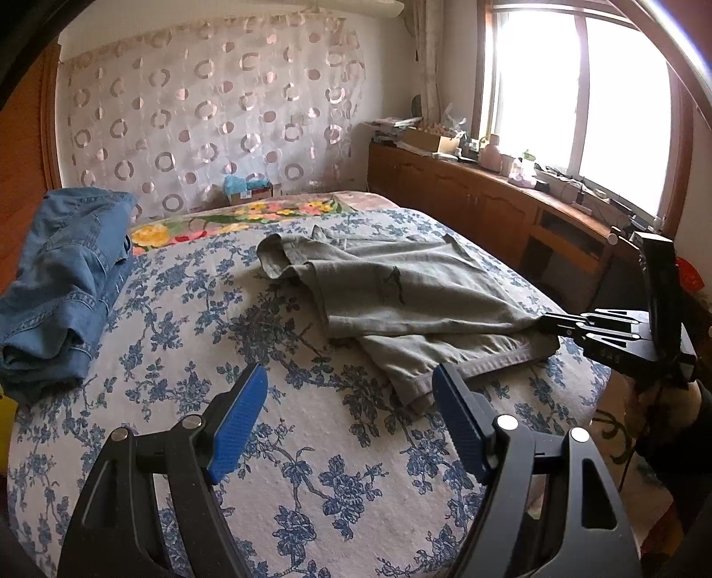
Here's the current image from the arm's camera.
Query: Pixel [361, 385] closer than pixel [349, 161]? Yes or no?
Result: yes
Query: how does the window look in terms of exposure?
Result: it's overexposed, so the panes are blown out to white.
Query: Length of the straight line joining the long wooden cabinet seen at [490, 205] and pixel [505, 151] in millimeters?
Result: 436 mm
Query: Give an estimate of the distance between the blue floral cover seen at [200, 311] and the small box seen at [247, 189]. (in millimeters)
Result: 1632 mm
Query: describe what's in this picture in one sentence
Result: a gripper reaches over a bed with a blue floral cover, where a grey-green garment and some folded denim lie, while a hand holds another gripper-like device at the right, near a wooden cabinet and a bright window.
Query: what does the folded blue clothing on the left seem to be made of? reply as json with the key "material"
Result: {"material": "denim"}
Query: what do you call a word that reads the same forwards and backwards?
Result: a palindrome
